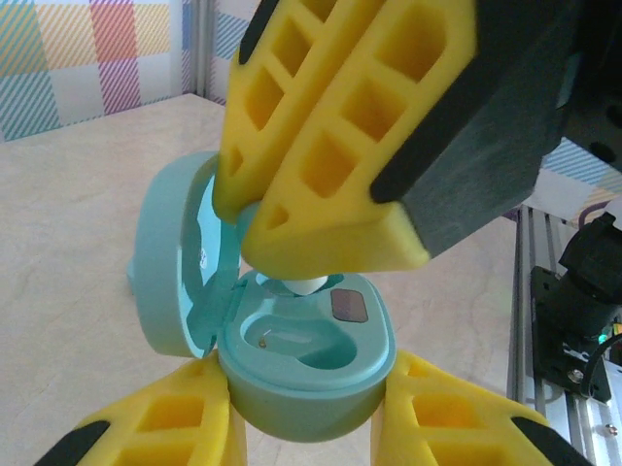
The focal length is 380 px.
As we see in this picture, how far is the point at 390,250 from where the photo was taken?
6.8 cm

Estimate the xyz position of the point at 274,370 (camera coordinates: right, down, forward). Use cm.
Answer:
(-0.6, 2.5, 7.0)

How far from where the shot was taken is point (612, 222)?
1.178 feet

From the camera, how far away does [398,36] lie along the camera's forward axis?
0.06 m

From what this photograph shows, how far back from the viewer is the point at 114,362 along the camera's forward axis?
30.9 cm

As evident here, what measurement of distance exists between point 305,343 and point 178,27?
86.5cm

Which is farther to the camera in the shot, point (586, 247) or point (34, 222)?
point (34, 222)

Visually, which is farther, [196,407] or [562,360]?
[562,360]

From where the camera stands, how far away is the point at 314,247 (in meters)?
0.07

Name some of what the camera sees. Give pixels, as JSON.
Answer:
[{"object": "tiny light-blue plastic earbud", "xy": [309, 283]}]

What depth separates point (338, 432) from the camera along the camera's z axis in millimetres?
72

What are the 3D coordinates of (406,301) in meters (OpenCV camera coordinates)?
(0.116, 0.077, 0.437)

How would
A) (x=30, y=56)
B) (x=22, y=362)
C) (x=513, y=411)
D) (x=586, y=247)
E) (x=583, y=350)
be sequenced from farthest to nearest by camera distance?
(x=30, y=56) > (x=583, y=350) > (x=586, y=247) > (x=22, y=362) > (x=513, y=411)

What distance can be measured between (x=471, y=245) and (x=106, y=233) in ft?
1.60

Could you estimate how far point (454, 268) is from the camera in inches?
19.94

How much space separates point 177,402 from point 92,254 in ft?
1.27

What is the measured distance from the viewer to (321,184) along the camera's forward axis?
0.235 ft

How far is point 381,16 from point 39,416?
331 millimetres
